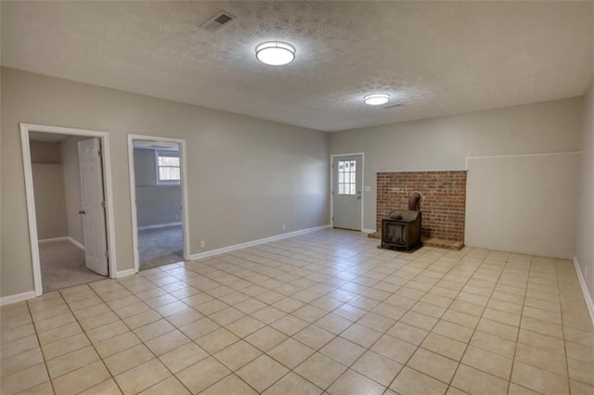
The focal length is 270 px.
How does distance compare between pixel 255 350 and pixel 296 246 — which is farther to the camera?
pixel 296 246

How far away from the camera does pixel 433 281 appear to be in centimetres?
377

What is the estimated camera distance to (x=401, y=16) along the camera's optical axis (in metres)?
2.18

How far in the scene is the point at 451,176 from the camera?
5703 mm

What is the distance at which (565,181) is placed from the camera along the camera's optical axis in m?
4.54

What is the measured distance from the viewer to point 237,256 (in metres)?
5.12

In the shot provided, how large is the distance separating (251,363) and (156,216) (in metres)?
7.26

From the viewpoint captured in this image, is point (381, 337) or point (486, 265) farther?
point (486, 265)

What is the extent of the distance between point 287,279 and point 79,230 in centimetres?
505

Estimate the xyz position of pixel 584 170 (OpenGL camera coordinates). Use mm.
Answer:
(4074, 388, -3895)

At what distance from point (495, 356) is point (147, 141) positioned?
507cm

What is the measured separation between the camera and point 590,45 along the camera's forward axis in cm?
267

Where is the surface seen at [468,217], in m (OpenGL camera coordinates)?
(3.44, -0.40, -5.51)

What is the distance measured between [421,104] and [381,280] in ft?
10.2

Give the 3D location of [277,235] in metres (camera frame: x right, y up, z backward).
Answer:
(-0.45, -0.88, -6.46)

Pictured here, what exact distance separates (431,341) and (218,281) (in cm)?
272

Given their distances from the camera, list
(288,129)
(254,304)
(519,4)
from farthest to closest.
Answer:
(288,129) > (254,304) > (519,4)

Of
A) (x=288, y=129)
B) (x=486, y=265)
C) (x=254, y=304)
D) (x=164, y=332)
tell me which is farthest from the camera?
(x=288, y=129)

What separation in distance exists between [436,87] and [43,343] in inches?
211

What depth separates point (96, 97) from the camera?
377cm

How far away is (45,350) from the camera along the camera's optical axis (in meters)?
2.35

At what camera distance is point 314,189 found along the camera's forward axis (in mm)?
7441

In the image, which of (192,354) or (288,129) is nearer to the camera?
(192,354)
